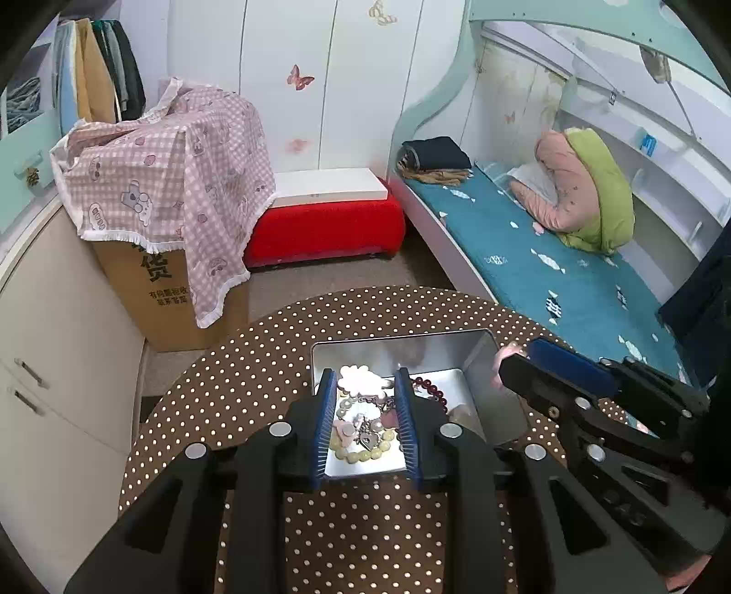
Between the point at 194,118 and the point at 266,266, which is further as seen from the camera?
the point at 266,266

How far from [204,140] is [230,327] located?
68.3 centimetres

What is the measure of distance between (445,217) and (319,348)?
100.5cm

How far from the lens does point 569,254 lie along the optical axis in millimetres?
1033

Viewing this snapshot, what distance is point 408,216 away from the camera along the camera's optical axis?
132.0cm

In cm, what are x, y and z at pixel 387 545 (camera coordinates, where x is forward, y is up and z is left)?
(15.6, -17.8, -1.5)

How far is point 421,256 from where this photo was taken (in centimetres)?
155.6

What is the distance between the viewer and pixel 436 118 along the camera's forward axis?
124.8cm

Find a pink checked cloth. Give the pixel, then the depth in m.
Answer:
(169, 165), 0.475 m

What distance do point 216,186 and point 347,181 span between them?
2.438 feet

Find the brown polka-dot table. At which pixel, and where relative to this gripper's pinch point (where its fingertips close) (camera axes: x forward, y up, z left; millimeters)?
(256, 366), offset (118, -21, 104)

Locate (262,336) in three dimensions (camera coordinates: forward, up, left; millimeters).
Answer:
(270, -30, 105)

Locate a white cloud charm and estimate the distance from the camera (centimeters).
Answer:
(361, 379), 12.7 centimeters

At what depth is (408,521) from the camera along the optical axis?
0.558 ft

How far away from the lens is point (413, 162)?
3.907 ft

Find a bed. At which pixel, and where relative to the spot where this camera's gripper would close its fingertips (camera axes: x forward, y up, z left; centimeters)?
(548,256), offset (85.4, 24.2, -75.0)

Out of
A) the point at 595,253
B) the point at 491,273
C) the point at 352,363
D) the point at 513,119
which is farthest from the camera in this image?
the point at 513,119

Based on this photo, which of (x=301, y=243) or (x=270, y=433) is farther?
(x=301, y=243)

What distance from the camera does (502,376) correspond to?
127mm

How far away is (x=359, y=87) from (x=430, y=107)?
1.273ft

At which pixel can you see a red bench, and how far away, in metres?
(325, 229), 1.220 metres

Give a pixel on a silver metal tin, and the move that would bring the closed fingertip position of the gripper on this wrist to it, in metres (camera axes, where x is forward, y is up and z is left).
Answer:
[475,366], offset (0.106, -0.018, -0.097)

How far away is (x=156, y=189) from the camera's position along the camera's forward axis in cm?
49.1
